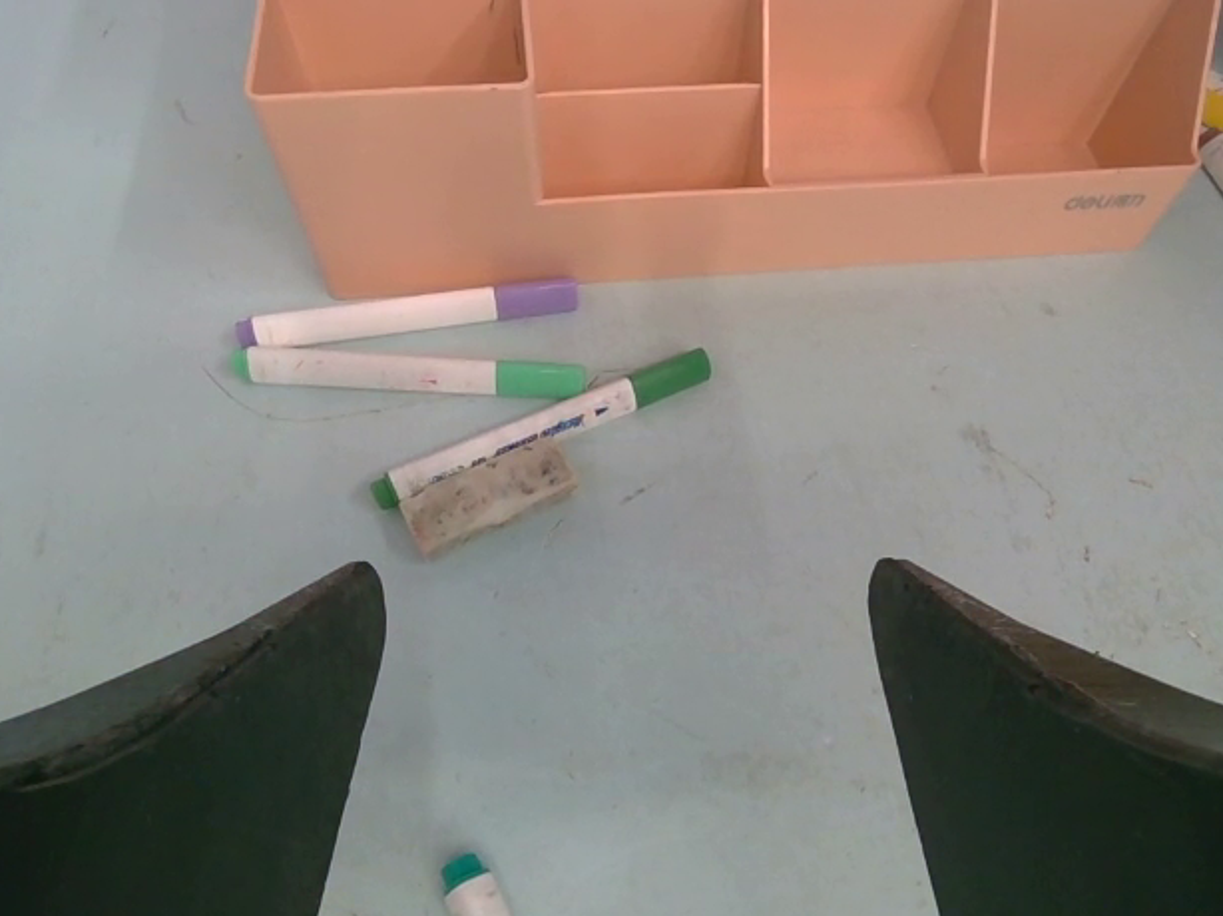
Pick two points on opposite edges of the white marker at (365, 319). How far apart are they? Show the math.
Real size ≈ 12.1 cm
Endpoints: (238, 336), (576, 293)
Apparent size = √((576 - 238)² + (336 - 293)²) = 341 px
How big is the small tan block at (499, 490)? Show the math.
Real size ≈ 5.3 cm
Endpoints: (411, 530), (566, 461)
Apparent size = √((566 - 411)² + (530 - 461)²) = 170 px
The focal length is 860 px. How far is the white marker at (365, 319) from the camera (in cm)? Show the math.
Distance from the camera = focal length × real size / apparent size = 860 × 12.1 / 341 = 30.5 cm
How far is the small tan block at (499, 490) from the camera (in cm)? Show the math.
Distance from the camera = focal length × real size / apparent size = 860 × 5.3 / 170 = 26.8 cm
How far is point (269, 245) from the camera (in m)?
0.333
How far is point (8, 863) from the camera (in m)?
0.062
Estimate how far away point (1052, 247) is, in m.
0.338
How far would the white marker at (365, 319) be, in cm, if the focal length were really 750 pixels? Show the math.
Distance from the camera = focal length × real size / apparent size = 750 × 12.1 / 341 = 26.6 cm
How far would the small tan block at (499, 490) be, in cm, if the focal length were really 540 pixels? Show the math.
Distance from the camera = focal length × real size / apparent size = 540 × 5.3 / 170 = 16.8 cm
